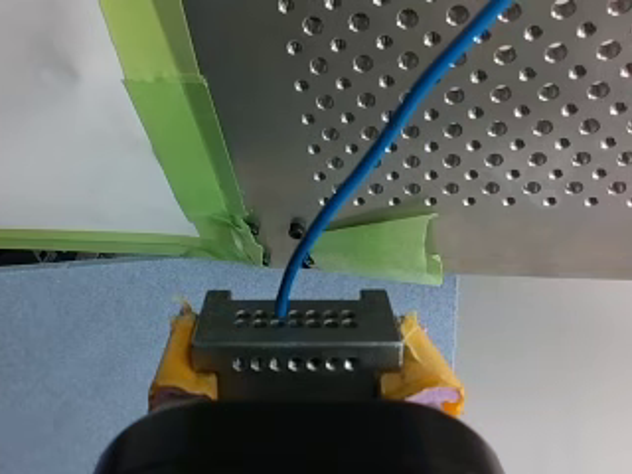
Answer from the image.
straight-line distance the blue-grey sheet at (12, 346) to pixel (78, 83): 276 millimetres.
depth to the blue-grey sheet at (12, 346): 485 millimetres.
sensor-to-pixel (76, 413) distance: 537 millimetres.
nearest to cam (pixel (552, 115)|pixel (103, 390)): Pixel (552, 115).
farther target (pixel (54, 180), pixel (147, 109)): Pixel (54, 180).
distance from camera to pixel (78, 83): 311 millimetres.
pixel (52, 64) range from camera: 304 millimetres.
